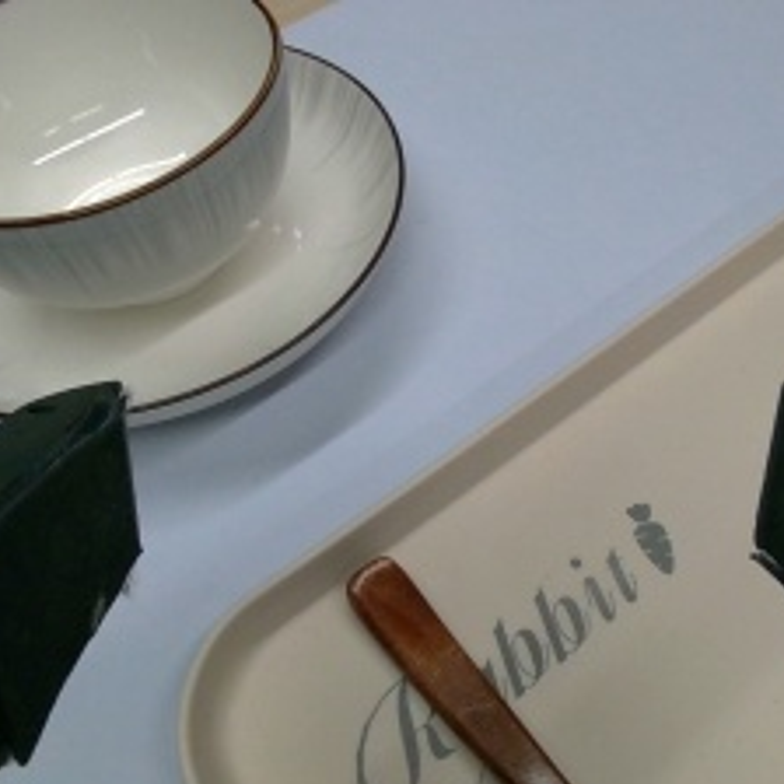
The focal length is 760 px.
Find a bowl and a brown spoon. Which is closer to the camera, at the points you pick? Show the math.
Bowl: pixel (78, 138), depth: about 24.9 cm
Brown spoon: pixel (393, 607), depth: about 18.7 cm
Depths: 18.7 < 24.9
Answer: brown spoon
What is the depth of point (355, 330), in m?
0.245
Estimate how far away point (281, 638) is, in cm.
18.9
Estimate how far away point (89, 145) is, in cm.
25.0
